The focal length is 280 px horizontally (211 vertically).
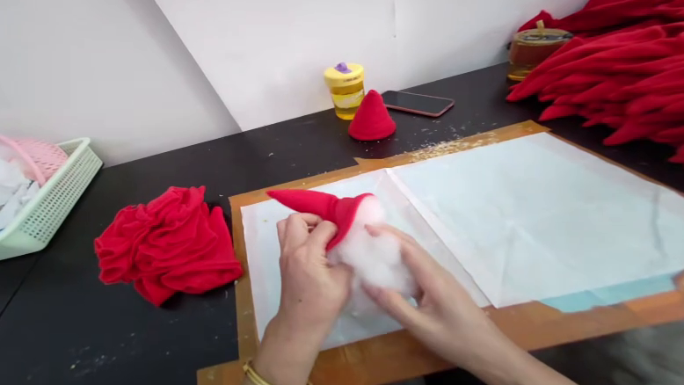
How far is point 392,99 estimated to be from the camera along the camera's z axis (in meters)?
0.719

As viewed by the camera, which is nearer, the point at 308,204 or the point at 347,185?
the point at 308,204

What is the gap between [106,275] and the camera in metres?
0.352

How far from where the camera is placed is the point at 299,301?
27.0cm

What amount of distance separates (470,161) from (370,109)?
0.195 m

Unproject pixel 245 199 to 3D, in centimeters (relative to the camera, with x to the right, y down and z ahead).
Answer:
(-17.3, 2.0, 49.3)

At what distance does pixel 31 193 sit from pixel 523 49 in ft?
3.368

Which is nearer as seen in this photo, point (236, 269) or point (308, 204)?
point (308, 204)

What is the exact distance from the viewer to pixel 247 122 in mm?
636

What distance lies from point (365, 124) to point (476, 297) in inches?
13.83

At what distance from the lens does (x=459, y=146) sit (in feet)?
1.722

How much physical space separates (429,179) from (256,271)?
0.315m

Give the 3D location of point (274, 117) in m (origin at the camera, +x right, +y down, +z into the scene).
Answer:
(-0.164, -0.244, 0.639)

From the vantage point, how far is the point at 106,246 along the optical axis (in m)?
0.322

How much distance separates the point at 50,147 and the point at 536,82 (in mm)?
1012

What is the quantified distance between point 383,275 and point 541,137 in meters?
0.432

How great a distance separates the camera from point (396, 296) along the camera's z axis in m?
0.275

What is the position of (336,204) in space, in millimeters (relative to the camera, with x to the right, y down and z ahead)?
(-8, 16, 320)

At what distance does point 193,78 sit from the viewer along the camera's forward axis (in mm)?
482

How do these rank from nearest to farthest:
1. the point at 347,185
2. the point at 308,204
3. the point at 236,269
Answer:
the point at 308,204 → the point at 236,269 → the point at 347,185

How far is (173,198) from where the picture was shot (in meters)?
0.351

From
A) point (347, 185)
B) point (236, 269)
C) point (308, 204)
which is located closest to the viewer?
point (308, 204)
